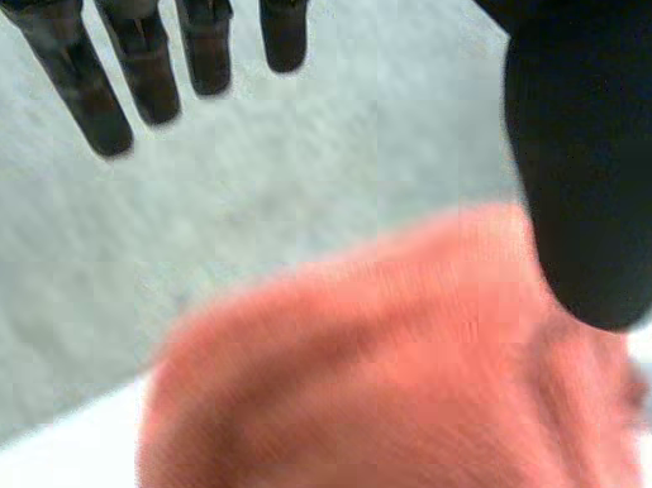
Depth to the spot at pixel (499, 189), please. A rough figure will do. approx. 122 cm
Which is the more faraway one, the spot at pixel (25, 205) or the spot at pixel (385, 47)? the spot at pixel (385, 47)
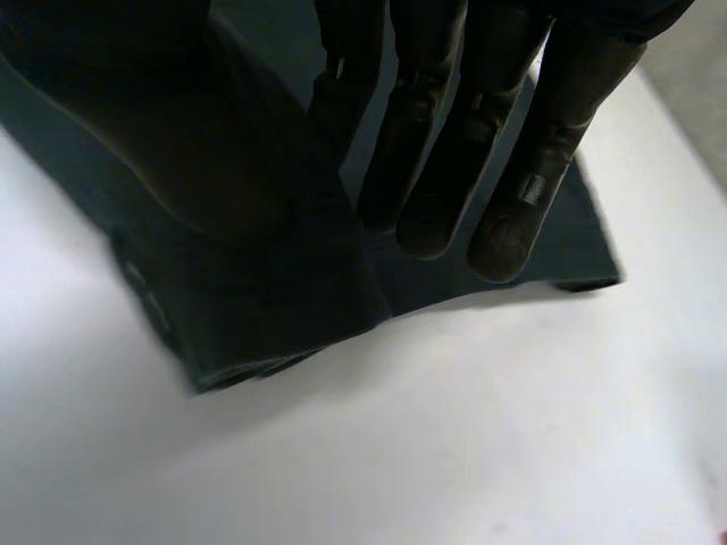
Depth to the spot at pixel (621, 134), please. A rough figure will do. approx. 49 cm
Which is the more faraway one, the spot at pixel (333, 469) or the spot at pixel (378, 335)? the spot at pixel (378, 335)
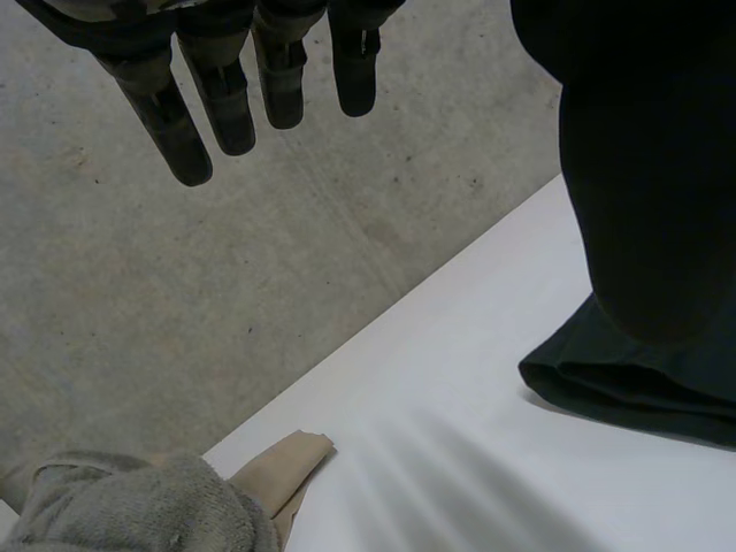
Depth to the spot at pixel (349, 500), please. A rough figure will do. approx. 32 cm
Which is the more faraway one, the spot at pixel (116, 404) or the spot at pixel (214, 526)? the spot at pixel (116, 404)
